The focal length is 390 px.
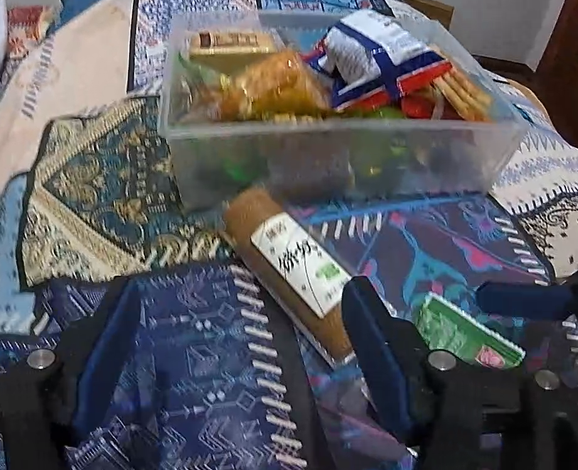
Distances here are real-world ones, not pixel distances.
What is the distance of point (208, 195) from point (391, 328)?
0.585ft

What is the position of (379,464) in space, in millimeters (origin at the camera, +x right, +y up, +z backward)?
(47, -112, -162)

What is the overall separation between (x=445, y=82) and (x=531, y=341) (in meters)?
0.194

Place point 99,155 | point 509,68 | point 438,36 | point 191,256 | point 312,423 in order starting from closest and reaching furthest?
point 312,423
point 191,256
point 99,155
point 438,36
point 509,68

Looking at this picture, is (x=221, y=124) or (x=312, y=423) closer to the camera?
(x=312, y=423)

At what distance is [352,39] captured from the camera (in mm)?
247

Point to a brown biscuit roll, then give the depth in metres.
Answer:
(292, 275), 0.193 metres

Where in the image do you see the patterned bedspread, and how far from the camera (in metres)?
(179, 407), 0.170 metres

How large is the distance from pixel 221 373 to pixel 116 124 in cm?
22.4

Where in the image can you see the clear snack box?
(342, 149)

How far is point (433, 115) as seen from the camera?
0.263 m

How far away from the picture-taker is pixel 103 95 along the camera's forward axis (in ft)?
1.084

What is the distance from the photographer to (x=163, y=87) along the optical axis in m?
0.211

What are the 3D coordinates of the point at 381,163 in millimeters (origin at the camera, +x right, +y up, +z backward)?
(61, 46, -246)

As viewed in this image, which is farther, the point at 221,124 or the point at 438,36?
the point at 438,36

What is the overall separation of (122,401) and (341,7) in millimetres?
569

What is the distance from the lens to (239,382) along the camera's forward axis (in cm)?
18.2

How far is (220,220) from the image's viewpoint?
0.247m

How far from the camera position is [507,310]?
0.573ft

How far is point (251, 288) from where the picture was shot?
217mm
